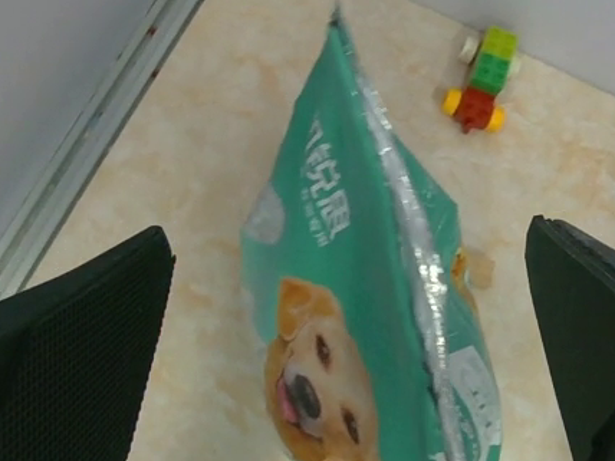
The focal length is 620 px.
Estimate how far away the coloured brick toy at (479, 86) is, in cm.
62.6
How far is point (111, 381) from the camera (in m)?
0.108
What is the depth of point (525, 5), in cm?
61.7
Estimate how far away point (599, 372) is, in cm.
10.8
